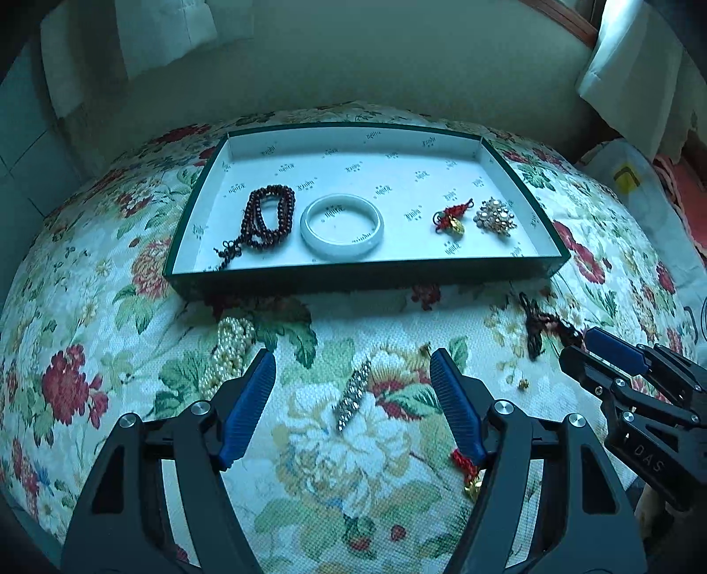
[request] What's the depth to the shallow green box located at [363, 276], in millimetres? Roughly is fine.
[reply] 178 millimetres.
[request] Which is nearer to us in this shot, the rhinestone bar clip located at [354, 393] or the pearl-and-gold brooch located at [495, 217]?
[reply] The rhinestone bar clip.
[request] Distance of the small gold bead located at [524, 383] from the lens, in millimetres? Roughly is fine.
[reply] 158 millimetres.
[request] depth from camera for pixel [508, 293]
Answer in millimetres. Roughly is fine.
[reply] 205 millimetres.
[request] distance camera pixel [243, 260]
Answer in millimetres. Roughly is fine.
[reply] 203 millimetres.
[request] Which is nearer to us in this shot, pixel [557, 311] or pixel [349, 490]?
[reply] Pixel [349, 490].
